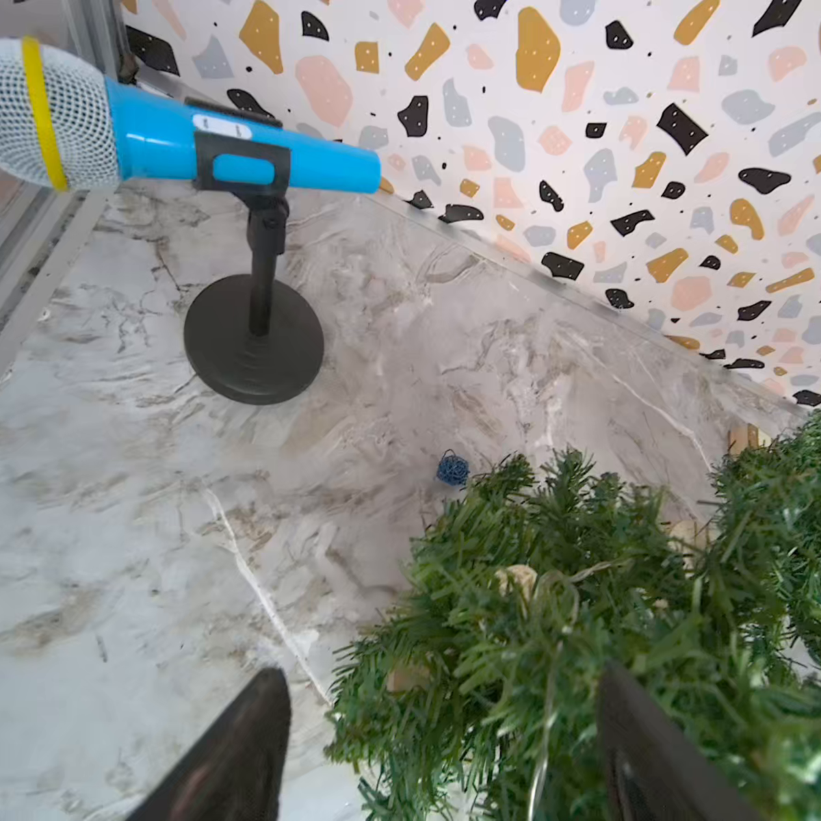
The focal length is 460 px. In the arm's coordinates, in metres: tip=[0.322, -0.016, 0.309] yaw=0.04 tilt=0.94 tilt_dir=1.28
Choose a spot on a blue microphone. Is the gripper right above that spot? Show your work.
Blue microphone: pixel (72, 129)
Where the gripper would land: (282, 650)
Error right in the picture ≈ -0.130 m
Error up in the picture ≈ 0.187 m
Picture right, in the arm's axes = (cos(yaw), sin(yaw)) = (cos(0.04), sin(0.04)) = (0.999, 0.040)
Picture up, in the arm's axes = (-sin(yaw), cos(yaw)) = (-0.040, 0.999)
Move = error right × picture right + error up × picture up = -0.130 × (0.999, 0.040) + 0.187 × (-0.040, 0.999) = (-0.137, 0.182) m
Goal = tip + move = (0.322, -0.016) + (-0.137, 0.182) = (0.185, 0.166) m
Distance to move = √((-0.137)² + 0.182²) = 0.228 m
Lined up (within 0.02 m)? 0.228 ≥ 0.02, so no
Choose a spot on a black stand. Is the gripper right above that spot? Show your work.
Black stand: pixel (254, 340)
Where the gripper would land: (282, 650)
Error right in the picture ≈ -0.055 m
Error up in the picture ≈ 0.226 m
Picture right, in the arm's axes = (cos(yaw), sin(yaw)) = (cos(0.04), sin(0.04)) = (0.999, 0.040)
Picture up, in the arm's axes = (-sin(yaw), cos(yaw)) = (-0.040, 0.999)
Move = error right × picture right + error up × picture up = -0.055 × (0.999, 0.040) + 0.226 × (-0.040, 0.999) = (-0.064, 0.224) m
Goal = tip + move = (0.322, -0.016) + (-0.064, 0.224) = (0.258, 0.208) m
Distance to move = √((-0.064)² + 0.224²) = 0.233 m
Lined up (within 0.02 m)? 0.233 ≥ 0.02, so no
